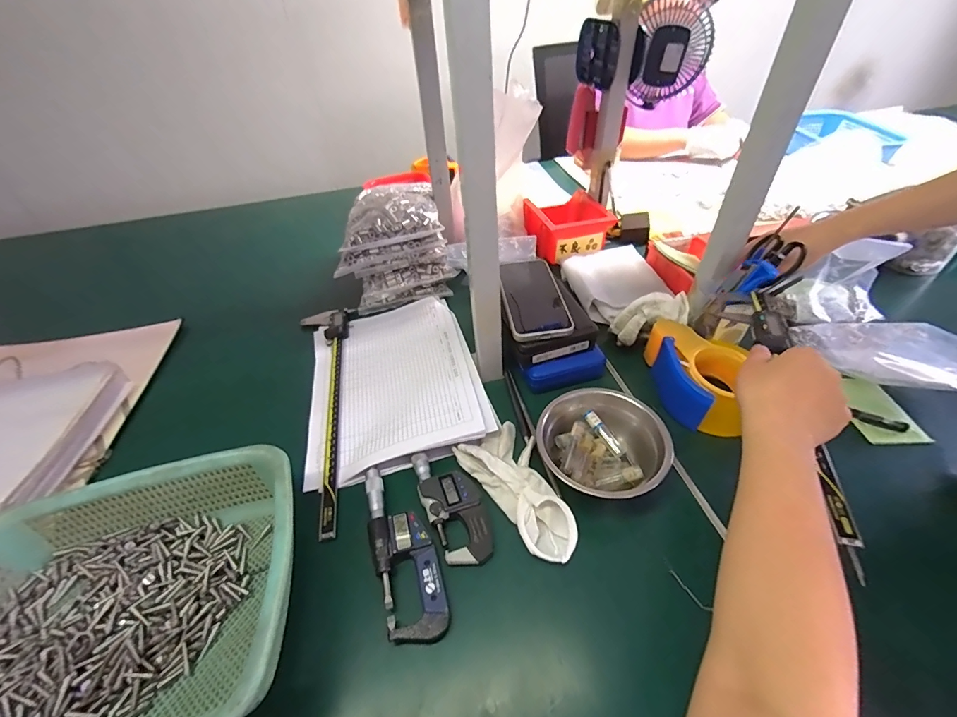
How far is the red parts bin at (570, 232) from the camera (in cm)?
76.6
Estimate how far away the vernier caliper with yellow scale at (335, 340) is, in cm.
53.0
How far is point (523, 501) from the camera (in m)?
0.402
